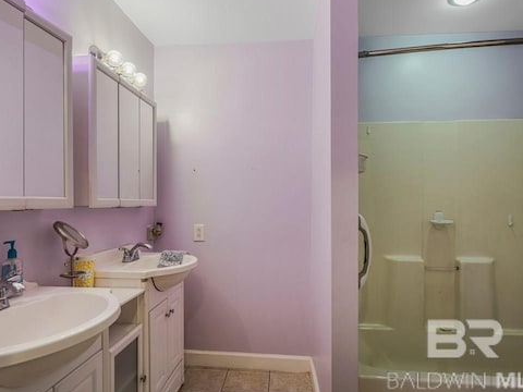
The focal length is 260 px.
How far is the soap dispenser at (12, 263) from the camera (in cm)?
95.6
